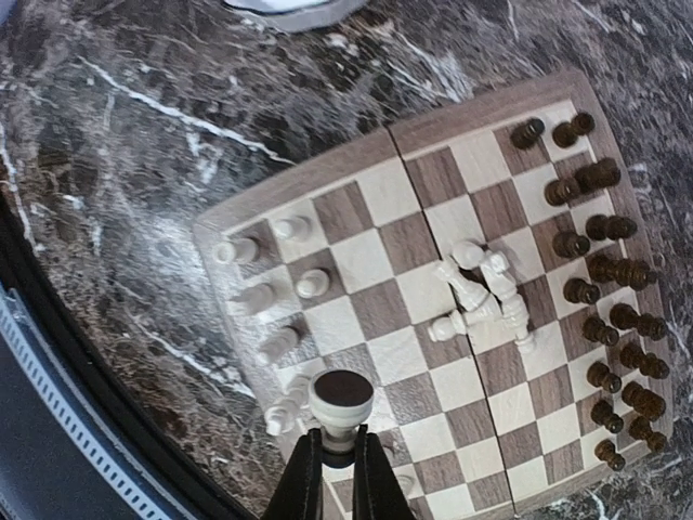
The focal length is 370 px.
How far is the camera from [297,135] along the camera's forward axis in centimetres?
24.5

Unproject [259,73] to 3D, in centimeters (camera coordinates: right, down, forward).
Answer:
(-5.7, -13.9, 24.7)

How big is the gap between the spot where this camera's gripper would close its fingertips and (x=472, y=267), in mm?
139

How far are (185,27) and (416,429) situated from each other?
35.7 cm

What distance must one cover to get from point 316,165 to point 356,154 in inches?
0.98

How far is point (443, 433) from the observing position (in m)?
0.21

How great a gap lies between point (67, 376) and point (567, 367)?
0.43m

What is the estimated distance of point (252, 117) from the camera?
9.82 inches

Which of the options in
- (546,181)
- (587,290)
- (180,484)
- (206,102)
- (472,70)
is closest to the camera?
(587,290)

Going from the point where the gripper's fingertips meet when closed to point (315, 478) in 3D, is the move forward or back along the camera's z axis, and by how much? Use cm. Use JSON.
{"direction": "back", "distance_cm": 2.2}

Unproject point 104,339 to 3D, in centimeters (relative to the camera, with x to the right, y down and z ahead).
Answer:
(-20.7, 7.0, 28.2)

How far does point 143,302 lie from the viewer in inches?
10.73

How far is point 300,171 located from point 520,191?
133mm

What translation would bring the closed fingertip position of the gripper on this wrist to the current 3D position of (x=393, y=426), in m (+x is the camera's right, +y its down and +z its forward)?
(0.036, 0.054, 0.126)

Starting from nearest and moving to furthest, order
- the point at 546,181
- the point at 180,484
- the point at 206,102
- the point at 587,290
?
the point at 587,290 < the point at 546,181 < the point at 206,102 < the point at 180,484

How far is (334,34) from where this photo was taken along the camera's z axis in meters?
0.24

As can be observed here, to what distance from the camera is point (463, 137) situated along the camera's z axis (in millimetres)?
203

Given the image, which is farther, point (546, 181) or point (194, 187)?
point (194, 187)

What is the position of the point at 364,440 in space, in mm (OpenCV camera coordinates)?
(7, 44, 84)

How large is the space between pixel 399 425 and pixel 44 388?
36.8 centimetres

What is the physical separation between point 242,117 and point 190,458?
284 mm

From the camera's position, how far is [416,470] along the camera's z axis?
21.9 centimetres

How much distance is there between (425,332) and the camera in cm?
21.3

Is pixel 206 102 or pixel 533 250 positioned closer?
pixel 533 250

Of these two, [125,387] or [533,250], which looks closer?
[533,250]

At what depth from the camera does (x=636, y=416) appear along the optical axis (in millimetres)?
191

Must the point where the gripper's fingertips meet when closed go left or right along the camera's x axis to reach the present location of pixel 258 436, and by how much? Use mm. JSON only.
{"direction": "left", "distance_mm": 61}
